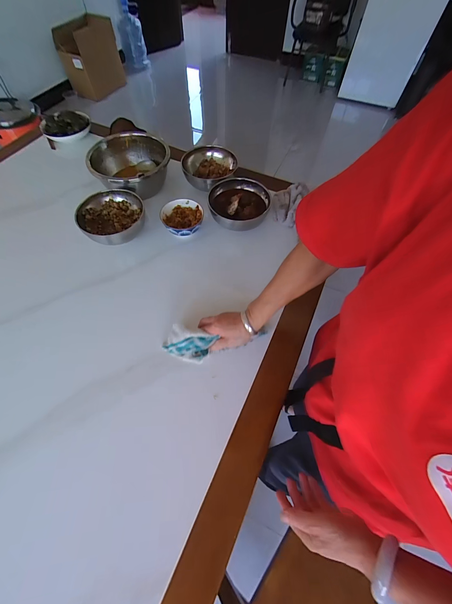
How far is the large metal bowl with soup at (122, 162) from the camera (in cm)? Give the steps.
Opposite edges: (85, 159), (170, 159)
Physical size ≈ 26.4 cm
Apparent size = 170 - 85 = 85 px
Focal length ≈ 250 px
Distance = focal length × physical size / apparent size = 250 × 26.4 / 85 = 77.6 cm
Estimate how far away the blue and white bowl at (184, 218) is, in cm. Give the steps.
Opposite edges: (159, 216), (203, 216)
Physical size ≈ 12.1 cm
Apparent size = 203 - 159 = 44 px
Distance = focal length × physical size / apparent size = 250 × 12.1 / 44 = 68.8 cm
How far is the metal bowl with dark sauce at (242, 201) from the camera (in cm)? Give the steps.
Opposite edges: (207, 203), (270, 203)
Physical size ≈ 17.6 cm
Apparent size = 270 - 207 = 63 px
Distance = focal length × physical size / apparent size = 250 × 17.6 / 63 = 69.8 cm
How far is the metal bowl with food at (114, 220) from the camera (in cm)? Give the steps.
Opposite edges: (74, 217), (145, 217)
Physical size ≈ 19.1 cm
Apparent size = 145 - 74 = 71 px
Distance = focal length × physical size / apparent size = 250 × 19.1 / 71 = 67.3 cm
